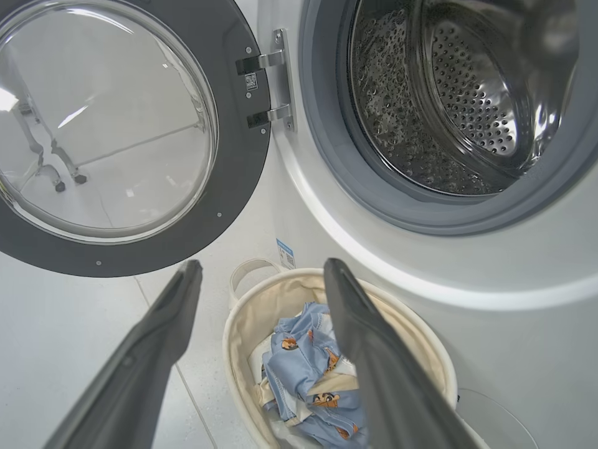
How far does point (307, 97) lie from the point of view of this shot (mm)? 445 mm
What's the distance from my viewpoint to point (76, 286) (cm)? 87.5 cm
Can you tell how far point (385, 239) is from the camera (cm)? 45.1 cm
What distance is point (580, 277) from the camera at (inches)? 10.5 in
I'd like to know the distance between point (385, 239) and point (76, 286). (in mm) 932 mm
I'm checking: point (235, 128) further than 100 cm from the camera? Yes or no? no
